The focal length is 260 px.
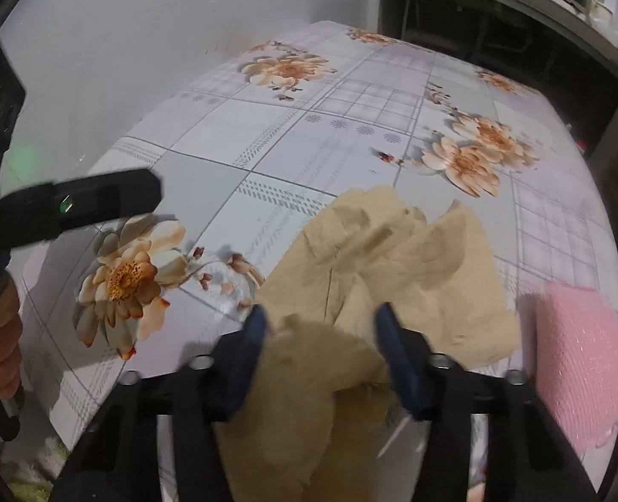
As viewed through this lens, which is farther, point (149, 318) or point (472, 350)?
point (149, 318)

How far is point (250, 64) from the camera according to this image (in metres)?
0.299

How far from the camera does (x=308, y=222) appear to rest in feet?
0.520

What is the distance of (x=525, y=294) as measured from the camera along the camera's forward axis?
12.4 cm

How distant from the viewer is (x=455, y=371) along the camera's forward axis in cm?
6.6

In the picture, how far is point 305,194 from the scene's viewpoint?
0.565ft

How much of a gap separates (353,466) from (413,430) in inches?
1.30

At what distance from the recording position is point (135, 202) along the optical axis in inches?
3.83

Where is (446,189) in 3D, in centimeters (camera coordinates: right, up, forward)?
(10.0, 4.5, 17.0)

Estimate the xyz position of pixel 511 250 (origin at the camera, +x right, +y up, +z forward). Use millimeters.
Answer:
(139, 0, 141)

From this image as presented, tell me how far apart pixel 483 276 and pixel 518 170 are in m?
0.149

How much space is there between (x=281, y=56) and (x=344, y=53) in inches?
4.13

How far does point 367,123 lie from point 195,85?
0.784ft

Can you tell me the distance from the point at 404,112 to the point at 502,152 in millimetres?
110

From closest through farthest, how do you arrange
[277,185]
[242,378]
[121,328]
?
[242,378]
[121,328]
[277,185]

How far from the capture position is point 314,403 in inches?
3.76

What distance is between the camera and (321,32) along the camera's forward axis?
396mm

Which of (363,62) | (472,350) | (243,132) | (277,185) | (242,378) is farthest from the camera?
(363,62)

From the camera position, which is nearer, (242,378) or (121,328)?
(242,378)

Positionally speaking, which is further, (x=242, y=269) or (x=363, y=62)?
(x=363, y=62)

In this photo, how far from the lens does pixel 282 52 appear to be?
0.326 metres

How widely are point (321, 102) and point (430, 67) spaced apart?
0.244 m

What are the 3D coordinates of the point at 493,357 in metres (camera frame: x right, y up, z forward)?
(0.095, -0.056, 0.103)
